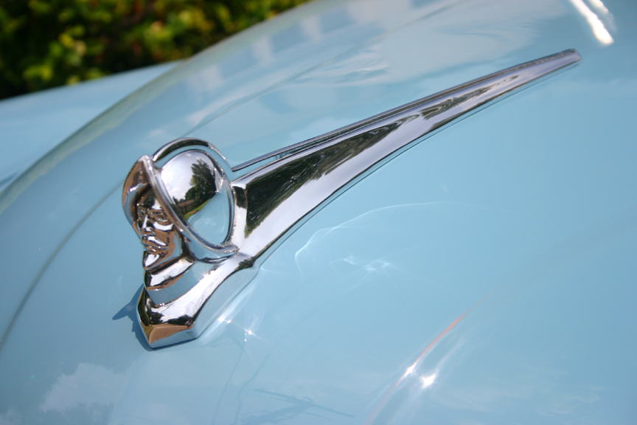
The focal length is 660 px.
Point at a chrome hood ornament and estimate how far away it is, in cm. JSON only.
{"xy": [266, 198], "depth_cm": 47.7}
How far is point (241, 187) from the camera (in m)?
0.47
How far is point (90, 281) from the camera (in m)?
0.50
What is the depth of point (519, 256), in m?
0.46
